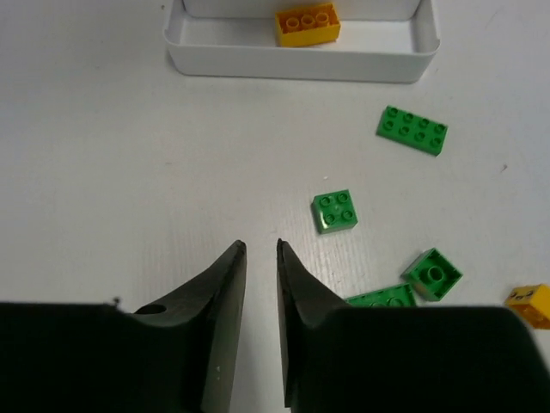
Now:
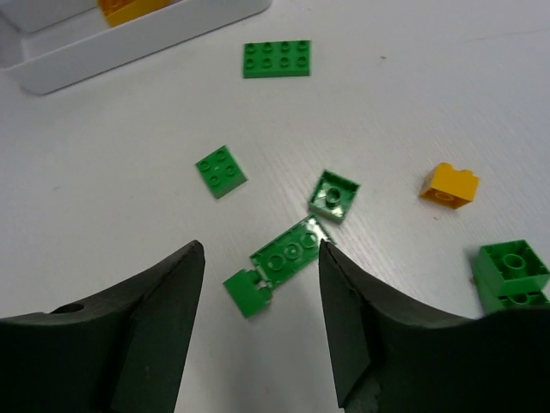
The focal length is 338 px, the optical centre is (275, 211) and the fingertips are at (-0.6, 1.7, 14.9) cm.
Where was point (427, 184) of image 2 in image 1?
[522, 298]
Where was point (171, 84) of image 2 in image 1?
[309, 114]
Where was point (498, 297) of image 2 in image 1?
out of view
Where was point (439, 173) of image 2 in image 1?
[540, 293]
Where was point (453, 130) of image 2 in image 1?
out of view
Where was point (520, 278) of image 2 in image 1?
out of view
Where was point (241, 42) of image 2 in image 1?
[385, 103]
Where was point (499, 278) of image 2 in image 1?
out of view
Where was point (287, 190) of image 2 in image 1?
[387, 251]
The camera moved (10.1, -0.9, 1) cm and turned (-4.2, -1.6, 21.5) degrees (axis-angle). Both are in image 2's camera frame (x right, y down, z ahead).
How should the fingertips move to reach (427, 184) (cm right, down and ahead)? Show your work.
Match in image 1: (522, 298)
Lens distortion: small
Without the rotation = (522, 298) rotated by (4.2, 1.6, -21.5) degrees = (546, 175)
Parallax in x = 546 - 427 = 119 px
Pixels from centre = 546 - 275 = 271 px
Depth = (focal length * move right - pixels from centre * move ahead) / parallax = (338 * 10.1 - 271 * 1) / 119 = (3413.8 - 271) / 119 = 3142.8 / 119 = 26.4 cm
Right of the camera = (x - centre x) * depth / focal length = (427 - 275) * 26.4 / 338 = 11.9 cm
Down from the camera = (y - centre y) * depth / focal length = (184 - 211) * 26.4 / 338 = -2.1 cm
From the fingertips = (right, down, depth) - fingertips = (11.9, -2.1, 26.4) - (-0.6, 1.7, 14.9) = (12.5, -3.8, 11.5) cm
Is that point where the fingertips would close? no
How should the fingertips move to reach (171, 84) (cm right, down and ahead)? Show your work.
Match in image 1: (309, 114)
Lens distortion: small
Without the rotation = (309, 114) rotated by (4.2, 1.6, -21.5) degrees = (276, 79)
Parallax in x = 276 - 171 = 105 px
Pixels from centre = 276 - 275 = 1 px
Depth = (focal length * move right - pixels from centre * move ahead) / parallax = (338 * 10.1 - 1 * 1) / 105 = (3413.8 - 1) / 105 = 3412.8 / 105 = 32.5 cm
Right of the camera = (x - centre x) * depth / focal length = (171 - 275) * 32.5 / 338 = -10.0 cm
Down from the camera = (y - centre y) * depth / focal length = (84 - 211) * 32.5 / 338 = -12.2 cm
From the fingertips = (right, down, depth) - fingertips = (-10.0, -12.2, 32.5) - (-0.6, 1.7, 14.9) = (-9.4, -13.9, 17.6) cm
Is that point where the fingertips would close? no
